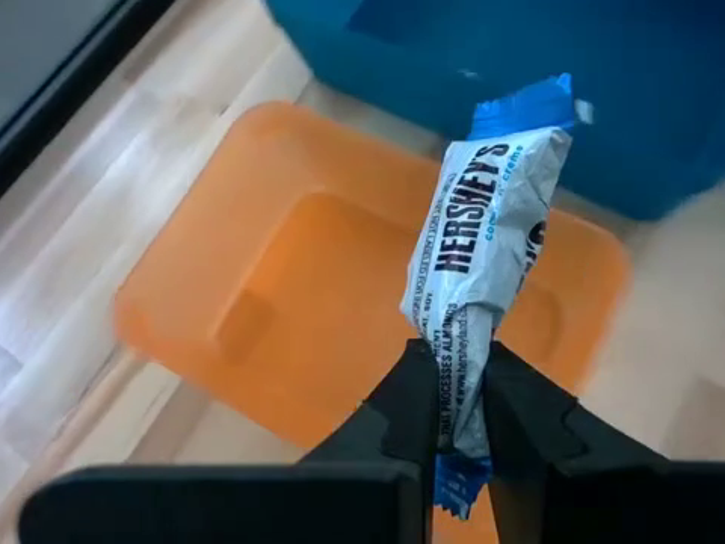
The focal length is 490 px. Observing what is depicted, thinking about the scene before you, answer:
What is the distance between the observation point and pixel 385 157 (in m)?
0.22

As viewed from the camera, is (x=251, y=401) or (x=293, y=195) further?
(x=293, y=195)

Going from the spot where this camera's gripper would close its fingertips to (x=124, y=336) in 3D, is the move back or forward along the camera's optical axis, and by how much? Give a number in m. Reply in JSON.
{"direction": "forward", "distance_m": 0.105}

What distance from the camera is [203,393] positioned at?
0.27 metres

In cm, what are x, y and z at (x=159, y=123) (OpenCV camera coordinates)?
(-13.2, -9.7, 33.3)

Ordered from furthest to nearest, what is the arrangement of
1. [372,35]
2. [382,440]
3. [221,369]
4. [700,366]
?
[372,35] → [221,369] → [700,366] → [382,440]

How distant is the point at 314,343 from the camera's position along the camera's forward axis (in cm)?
26.2

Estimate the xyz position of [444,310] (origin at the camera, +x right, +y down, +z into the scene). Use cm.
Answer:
(1.6, 0.8, 9.6)

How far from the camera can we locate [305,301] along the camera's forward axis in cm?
27.1

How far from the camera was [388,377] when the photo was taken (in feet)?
0.28

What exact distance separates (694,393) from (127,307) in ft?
0.85

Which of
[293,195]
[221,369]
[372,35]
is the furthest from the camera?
[372,35]

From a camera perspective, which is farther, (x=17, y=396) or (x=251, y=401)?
(x=17, y=396)

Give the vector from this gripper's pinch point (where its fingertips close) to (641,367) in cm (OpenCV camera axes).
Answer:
(11.4, 2.6, 11.5)

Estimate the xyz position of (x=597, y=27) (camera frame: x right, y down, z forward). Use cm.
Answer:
(14.5, -15.1, 28.9)

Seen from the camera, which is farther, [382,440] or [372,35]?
[372,35]

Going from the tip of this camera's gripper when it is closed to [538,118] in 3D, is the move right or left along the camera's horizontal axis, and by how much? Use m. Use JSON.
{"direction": "right", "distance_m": 0.017}

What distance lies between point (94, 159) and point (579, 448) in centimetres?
35.3

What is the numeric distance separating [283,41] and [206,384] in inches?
8.97

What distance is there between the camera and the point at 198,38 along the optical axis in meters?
0.35

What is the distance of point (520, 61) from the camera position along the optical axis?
0.29m

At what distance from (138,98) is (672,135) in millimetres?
337

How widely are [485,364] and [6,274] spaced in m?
0.33

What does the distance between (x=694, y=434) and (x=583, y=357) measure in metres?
0.06

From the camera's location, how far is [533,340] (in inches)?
9.36

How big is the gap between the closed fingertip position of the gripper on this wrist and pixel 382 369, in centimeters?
14.6

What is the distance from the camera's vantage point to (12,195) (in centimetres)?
33.7
